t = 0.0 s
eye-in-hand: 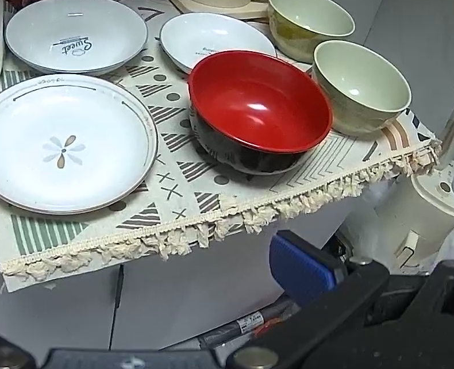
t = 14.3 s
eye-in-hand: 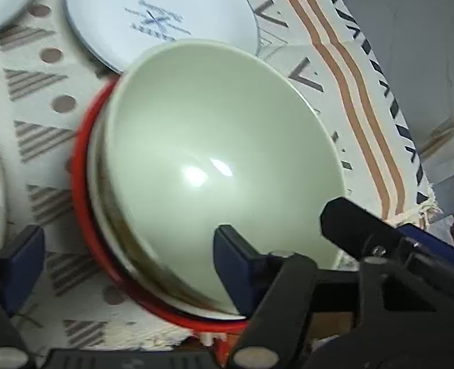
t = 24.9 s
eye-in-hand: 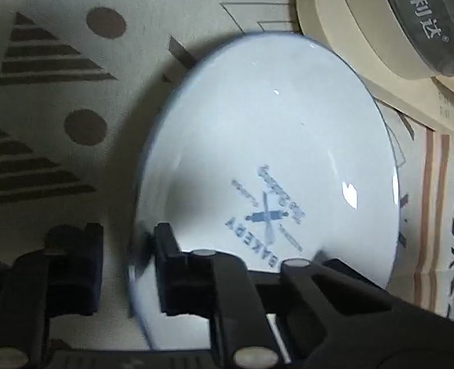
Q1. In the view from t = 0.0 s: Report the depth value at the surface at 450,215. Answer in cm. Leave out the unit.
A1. 95.9

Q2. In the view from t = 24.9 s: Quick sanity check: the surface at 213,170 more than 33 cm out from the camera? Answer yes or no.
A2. No.

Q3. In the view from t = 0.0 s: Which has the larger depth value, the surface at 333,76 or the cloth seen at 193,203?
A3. surface at 333,76

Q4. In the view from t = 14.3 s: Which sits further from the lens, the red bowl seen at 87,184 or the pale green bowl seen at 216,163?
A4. pale green bowl

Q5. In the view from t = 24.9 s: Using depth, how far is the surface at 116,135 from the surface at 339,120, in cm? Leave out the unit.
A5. 12.3

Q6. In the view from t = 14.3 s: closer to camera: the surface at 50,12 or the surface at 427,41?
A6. surface at 50,12

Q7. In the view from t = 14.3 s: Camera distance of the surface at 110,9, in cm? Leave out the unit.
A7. 33.5

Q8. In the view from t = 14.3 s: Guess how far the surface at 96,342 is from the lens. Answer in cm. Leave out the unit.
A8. 25.9

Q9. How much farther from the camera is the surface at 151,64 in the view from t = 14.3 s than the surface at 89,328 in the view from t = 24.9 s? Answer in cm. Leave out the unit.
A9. 5.2

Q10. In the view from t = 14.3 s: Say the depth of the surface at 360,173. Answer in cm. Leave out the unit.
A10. 43.0

